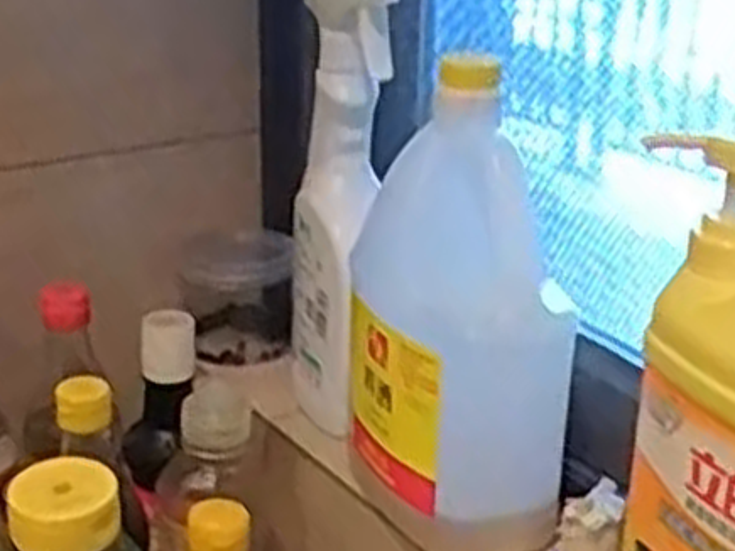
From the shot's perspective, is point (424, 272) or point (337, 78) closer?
point (424, 272)

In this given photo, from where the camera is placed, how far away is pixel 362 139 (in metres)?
0.738

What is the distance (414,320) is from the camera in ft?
2.042

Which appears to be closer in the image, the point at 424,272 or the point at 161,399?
the point at 424,272

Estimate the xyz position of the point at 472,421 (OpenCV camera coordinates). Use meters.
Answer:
(0.052, 0.072, 0.625)

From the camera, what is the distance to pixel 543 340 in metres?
0.620

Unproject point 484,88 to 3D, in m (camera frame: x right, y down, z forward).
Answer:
(0.056, -0.091, 0.619)

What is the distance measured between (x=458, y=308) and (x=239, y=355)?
10.97 inches

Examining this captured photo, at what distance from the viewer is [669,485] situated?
53.2 centimetres

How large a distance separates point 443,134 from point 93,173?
31.3 centimetres

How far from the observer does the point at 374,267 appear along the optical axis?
2.139 feet

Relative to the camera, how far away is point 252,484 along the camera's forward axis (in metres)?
0.796

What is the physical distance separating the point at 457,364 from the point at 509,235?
69 millimetres

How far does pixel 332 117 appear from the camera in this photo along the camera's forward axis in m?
0.735

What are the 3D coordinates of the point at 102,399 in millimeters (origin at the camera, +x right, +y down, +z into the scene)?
(-145, 68, 685)

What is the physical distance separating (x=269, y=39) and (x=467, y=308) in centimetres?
31.5

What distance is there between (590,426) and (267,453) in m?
0.217

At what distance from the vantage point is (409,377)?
24.69 inches

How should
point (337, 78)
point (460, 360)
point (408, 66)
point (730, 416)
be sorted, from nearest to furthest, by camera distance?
point (730, 416) → point (460, 360) → point (337, 78) → point (408, 66)

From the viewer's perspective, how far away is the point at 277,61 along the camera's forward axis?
860mm

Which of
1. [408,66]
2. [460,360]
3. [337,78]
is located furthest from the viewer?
[408,66]

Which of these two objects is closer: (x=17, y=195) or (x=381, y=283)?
(x=381, y=283)

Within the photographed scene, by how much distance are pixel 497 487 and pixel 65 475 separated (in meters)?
0.217
